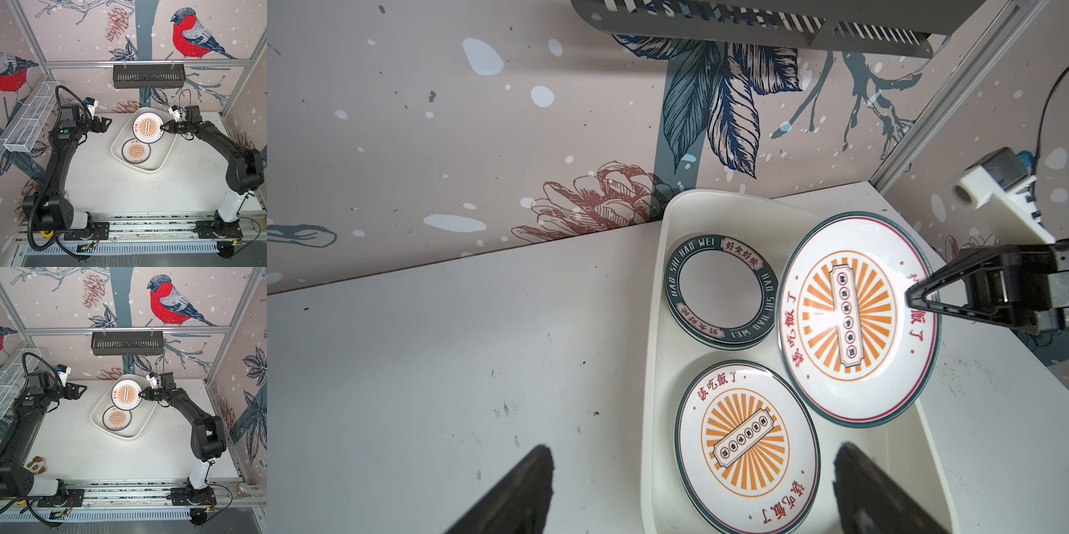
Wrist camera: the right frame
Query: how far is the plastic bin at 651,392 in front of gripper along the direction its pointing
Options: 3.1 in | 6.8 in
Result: 6.8 in
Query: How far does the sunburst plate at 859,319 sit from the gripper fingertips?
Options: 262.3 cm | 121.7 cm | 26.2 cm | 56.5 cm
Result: 26.2 cm
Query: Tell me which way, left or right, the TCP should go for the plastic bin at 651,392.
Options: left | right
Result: left
